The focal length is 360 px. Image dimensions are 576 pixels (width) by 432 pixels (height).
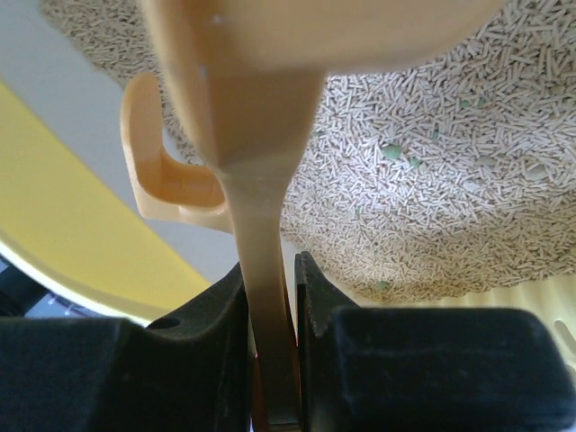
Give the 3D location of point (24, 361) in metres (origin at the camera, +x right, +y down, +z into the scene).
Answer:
(-0.025, 0.014, 0.032)

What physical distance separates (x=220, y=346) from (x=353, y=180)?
152mm

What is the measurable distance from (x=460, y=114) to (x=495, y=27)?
36 mm

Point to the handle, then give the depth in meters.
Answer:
(261,225), 0.084 meters

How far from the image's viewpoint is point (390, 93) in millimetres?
163

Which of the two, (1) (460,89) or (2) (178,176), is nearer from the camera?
(2) (178,176)

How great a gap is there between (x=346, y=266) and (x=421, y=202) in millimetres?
90

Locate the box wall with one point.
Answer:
(63, 225)

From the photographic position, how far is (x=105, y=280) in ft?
0.506

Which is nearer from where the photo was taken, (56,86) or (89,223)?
(89,223)

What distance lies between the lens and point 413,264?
23.6 centimetres

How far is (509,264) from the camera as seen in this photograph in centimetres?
20.5

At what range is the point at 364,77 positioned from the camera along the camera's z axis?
162 mm

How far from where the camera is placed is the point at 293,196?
0.743 feet

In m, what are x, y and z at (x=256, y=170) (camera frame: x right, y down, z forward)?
(-0.008, -0.009, 0.076)

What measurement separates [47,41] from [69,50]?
0.035 ft

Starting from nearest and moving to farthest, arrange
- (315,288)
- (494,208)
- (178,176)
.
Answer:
(315,288), (178,176), (494,208)

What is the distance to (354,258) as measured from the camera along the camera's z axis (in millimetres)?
256

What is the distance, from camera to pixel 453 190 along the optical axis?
18.6 cm
